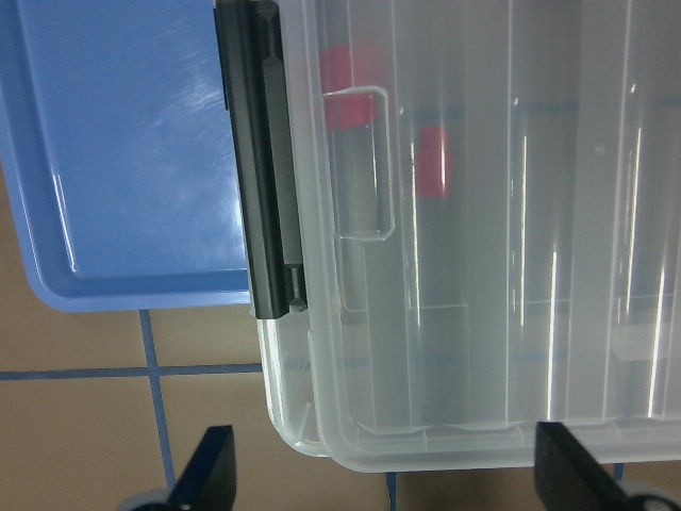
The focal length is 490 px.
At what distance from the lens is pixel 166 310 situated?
1.601 feet

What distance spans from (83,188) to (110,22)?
0.148 m

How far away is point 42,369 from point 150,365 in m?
0.115

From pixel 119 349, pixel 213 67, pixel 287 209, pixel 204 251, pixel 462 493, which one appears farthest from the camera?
pixel 462 493

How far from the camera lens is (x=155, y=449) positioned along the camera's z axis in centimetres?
53.1

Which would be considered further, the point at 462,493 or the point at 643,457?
the point at 462,493

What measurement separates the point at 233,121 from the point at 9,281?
1.178 ft

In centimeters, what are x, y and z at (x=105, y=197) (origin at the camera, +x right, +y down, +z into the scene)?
(-22.1, -5.6, 45.9)

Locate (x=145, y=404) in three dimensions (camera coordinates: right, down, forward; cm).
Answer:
(-20.7, 15.3, 51.7)

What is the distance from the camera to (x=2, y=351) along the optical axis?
50.5 cm

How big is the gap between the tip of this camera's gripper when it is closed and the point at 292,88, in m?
0.188

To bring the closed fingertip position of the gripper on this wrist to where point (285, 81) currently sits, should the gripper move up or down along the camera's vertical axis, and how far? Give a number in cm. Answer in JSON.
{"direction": "up", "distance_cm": 15.3}

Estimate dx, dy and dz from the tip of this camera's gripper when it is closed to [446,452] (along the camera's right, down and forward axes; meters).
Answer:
(0.054, 0.069, 0.159)

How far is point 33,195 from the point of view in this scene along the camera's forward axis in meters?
0.442

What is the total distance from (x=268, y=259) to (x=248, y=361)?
0.796 feet

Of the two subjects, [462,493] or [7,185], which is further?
[462,493]

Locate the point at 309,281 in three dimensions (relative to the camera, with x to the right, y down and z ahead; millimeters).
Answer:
(-20, 14, 291)

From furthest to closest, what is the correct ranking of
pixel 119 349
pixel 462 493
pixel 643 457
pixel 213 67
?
pixel 462 493, pixel 119 349, pixel 213 67, pixel 643 457

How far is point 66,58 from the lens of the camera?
428 mm

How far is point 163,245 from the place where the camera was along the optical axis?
47.0 centimetres

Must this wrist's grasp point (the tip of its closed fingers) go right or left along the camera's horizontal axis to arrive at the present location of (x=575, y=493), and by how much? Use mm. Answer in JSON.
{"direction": "right", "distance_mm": 44}

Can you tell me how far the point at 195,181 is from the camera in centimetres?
45.3

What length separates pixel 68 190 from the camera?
457mm

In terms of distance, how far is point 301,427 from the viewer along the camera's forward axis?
328mm

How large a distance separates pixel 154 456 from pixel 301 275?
36.0 centimetres

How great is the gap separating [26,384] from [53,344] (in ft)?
0.198

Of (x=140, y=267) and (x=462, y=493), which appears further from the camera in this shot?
(x=462, y=493)
